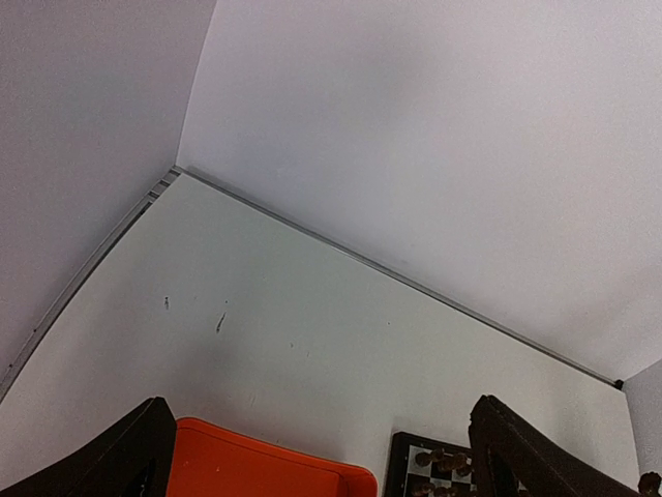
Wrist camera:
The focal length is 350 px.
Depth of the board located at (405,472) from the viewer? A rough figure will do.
12 inches

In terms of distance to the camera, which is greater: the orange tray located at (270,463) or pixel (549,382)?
Pixel (549,382)

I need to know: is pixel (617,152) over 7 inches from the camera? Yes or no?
Yes

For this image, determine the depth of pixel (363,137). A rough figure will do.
16 inches

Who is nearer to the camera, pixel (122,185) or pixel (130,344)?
Pixel (130,344)

